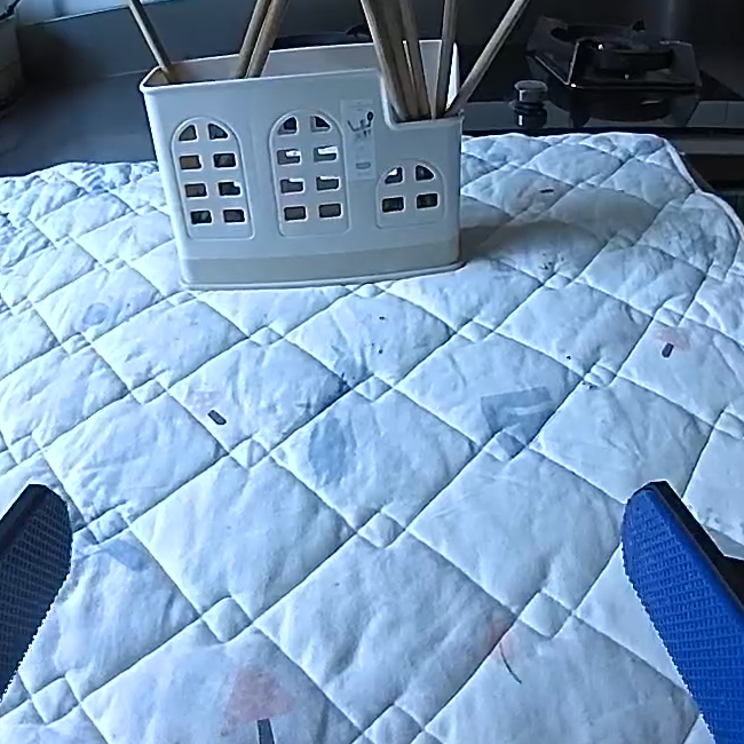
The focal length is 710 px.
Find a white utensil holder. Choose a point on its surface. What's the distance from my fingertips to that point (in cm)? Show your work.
Where the fingertips would meet: pixel (345, 491), depth ≈ 12.9 cm
White utensil holder: pixel (295, 181), depth ≈ 43.4 cm
Ahead = object depth - fingertip depth = 43.4 - 12.9 = 30.5 cm
Right of the fingertips ≈ -2.8 cm
Down from the fingertips ≈ -10.8 cm
Distance = √(ahead² + right² + down²) = √(30.5² + (-2.8)² + (-10.8)²) = 32.5 cm
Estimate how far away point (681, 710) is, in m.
0.201
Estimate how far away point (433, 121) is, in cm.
41.5
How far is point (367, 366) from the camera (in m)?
0.392
